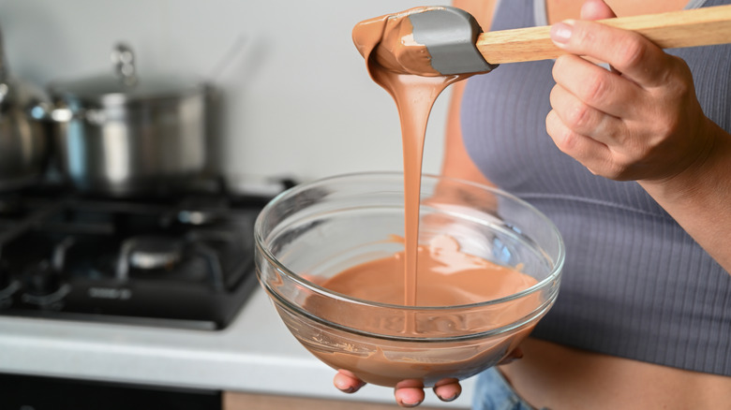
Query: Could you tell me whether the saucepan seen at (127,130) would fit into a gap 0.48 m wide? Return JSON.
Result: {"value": true}
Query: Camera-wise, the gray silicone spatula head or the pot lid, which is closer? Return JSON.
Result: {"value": "gray silicone spatula head"}
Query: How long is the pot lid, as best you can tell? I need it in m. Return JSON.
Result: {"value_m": 0.19}
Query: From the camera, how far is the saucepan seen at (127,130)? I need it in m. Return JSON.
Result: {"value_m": 1.23}
